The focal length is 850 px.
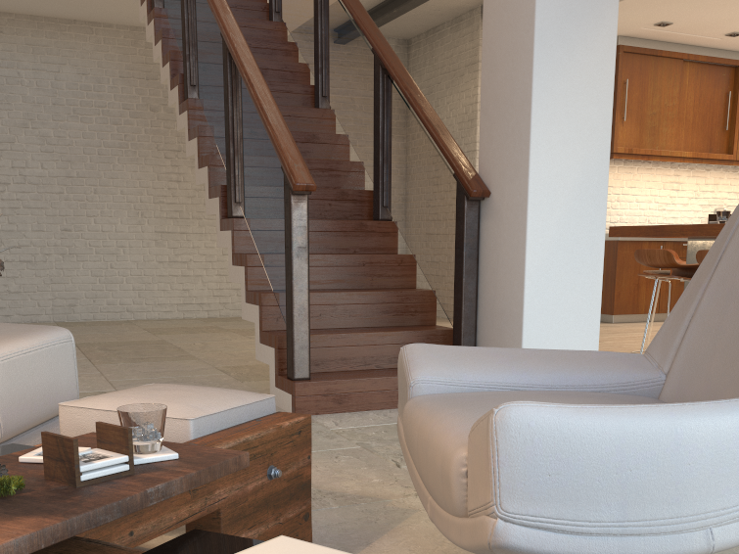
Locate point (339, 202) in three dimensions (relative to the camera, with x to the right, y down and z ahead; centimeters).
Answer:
(-18, -44, 530)

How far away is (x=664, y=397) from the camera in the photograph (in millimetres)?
2079

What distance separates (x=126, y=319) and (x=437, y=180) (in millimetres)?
5278

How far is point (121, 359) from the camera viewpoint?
5866mm

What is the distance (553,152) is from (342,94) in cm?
217

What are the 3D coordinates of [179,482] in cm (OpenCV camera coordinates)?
(-33, 35, 144)

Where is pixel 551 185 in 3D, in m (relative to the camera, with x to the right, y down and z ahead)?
(0.83, -0.41, 4.00)

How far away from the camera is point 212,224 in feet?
30.5

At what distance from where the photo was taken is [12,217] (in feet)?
27.9

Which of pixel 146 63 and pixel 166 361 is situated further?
pixel 146 63

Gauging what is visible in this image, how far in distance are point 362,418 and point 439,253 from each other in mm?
1127

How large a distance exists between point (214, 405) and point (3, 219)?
726 centimetres

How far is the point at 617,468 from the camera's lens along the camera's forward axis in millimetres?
1345

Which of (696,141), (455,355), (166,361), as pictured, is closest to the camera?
(455,355)

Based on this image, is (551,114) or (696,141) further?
(696,141)

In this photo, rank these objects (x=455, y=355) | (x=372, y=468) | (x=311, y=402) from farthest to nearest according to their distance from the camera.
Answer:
(x=311, y=402) → (x=372, y=468) → (x=455, y=355)

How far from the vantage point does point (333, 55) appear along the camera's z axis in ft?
19.5

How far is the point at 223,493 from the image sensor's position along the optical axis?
1805 millimetres

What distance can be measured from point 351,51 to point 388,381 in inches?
96.9

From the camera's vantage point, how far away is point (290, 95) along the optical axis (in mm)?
6208

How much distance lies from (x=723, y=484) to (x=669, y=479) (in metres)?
0.12

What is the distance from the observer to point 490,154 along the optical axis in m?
4.25

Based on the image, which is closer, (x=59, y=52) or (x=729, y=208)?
(x=59, y=52)
